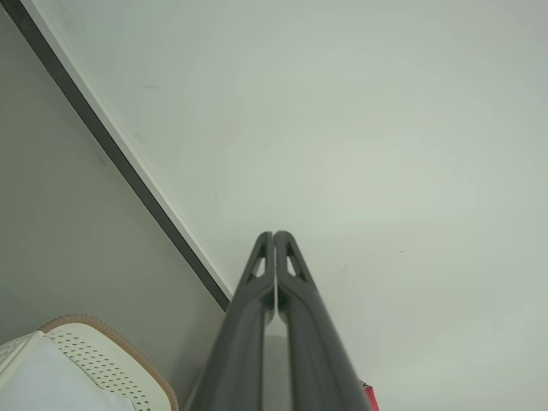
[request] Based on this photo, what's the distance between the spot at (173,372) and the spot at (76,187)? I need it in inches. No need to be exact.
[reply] About 19 inches.
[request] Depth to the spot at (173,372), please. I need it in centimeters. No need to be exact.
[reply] About 66 centimeters.
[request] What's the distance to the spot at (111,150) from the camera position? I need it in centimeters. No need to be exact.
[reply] About 67 centimeters.
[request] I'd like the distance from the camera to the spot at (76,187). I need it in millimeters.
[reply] About 575 millimeters.
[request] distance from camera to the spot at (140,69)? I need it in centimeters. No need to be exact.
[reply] About 58 centimeters.
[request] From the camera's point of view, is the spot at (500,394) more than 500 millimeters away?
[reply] Yes.
